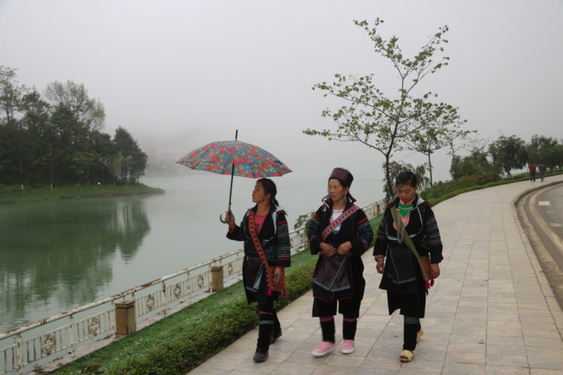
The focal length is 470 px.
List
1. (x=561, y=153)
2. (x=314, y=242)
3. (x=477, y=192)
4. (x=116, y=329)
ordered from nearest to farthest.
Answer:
(x=314, y=242)
(x=116, y=329)
(x=477, y=192)
(x=561, y=153)

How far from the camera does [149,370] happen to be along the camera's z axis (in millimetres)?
4117

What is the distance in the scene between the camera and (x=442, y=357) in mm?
4188

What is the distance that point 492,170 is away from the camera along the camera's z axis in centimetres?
3731

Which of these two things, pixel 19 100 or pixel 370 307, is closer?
pixel 370 307

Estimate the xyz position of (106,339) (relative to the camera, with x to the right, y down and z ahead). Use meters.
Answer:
(-3.00, 2.62, 8.05)

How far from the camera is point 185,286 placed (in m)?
10.3

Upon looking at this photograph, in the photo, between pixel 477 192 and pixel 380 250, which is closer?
pixel 380 250

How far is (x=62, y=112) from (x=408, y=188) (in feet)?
224

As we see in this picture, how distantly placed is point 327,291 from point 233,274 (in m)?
8.37

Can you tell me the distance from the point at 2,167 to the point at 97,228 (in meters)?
30.3

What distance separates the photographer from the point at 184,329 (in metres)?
7.27

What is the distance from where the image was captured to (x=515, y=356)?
163 inches

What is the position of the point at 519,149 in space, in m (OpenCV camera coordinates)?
(21.44, -3.43, 42.28)

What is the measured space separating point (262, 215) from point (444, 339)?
222 centimetres

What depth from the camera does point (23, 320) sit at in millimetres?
13172

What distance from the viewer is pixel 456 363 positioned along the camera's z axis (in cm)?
403

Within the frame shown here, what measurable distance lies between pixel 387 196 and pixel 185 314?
15.3m

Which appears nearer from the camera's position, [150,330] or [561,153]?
[150,330]

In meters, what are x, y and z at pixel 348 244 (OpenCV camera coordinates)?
(0.57, 0.49, 4.04)

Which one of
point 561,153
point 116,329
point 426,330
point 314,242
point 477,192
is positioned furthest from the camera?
point 561,153

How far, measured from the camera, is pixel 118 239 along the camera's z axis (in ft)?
97.9

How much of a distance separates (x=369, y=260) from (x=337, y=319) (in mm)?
4654
